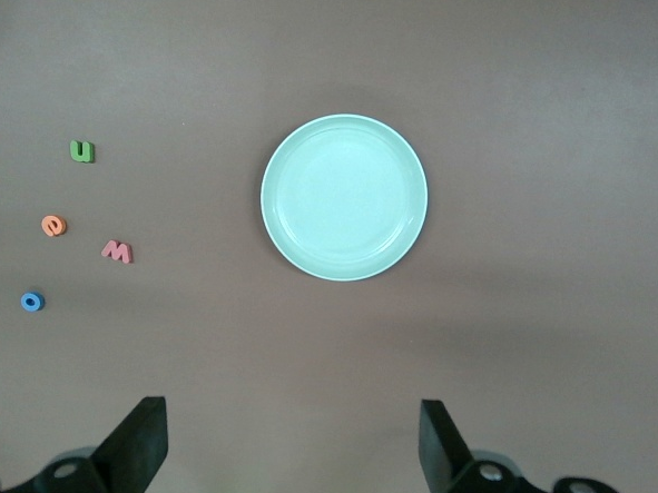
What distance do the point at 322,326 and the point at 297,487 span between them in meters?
0.260

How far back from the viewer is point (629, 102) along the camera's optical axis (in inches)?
20.41

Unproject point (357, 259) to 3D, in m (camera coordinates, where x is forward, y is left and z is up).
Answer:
(0.546, -0.036, -0.017)

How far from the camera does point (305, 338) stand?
0.579 metres

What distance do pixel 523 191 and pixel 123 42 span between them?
51.3cm

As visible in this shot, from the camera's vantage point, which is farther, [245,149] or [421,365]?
[421,365]

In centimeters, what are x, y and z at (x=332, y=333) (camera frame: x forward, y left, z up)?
(57.7, -0.4, -11.7)

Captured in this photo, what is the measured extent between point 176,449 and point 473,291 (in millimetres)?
476

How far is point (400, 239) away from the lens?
21.12 inches

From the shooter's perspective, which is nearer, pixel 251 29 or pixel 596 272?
pixel 251 29

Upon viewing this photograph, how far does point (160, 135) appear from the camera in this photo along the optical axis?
20.48 inches

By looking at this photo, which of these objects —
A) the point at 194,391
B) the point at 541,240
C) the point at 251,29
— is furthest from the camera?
the point at 194,391

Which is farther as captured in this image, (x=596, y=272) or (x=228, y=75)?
(x=596, y=272)

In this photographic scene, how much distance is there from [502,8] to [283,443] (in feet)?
2.060

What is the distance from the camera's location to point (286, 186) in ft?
1.729

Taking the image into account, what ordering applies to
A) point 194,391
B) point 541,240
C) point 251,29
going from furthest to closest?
point 194,391 > point 541,240 > point 251,29

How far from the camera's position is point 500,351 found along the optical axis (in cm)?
58.4

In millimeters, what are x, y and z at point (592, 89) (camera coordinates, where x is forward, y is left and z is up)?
(515, -315, 187)

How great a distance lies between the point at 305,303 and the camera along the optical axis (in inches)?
22.36

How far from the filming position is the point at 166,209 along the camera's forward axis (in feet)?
1.771

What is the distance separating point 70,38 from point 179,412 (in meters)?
0.495

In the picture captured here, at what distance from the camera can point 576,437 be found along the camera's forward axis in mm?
615

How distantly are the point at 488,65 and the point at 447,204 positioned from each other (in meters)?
0.169
